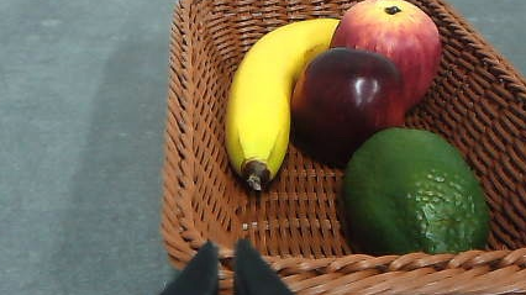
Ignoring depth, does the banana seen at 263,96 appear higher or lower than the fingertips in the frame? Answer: higher
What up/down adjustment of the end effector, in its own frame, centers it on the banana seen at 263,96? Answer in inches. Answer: down by 1 in
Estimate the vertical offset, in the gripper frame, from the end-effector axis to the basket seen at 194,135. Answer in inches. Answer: down by 1 in
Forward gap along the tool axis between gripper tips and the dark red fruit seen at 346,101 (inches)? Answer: 7 in
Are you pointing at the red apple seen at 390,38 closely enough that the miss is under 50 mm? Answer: no
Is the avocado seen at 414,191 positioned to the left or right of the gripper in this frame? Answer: right
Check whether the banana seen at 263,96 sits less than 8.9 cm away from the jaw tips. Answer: no
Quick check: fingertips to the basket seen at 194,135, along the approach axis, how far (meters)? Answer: 0.14 m
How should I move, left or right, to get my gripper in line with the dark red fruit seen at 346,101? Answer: right
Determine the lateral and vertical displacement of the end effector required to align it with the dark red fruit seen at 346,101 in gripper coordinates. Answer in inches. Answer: right by 2 in, down by 1 in
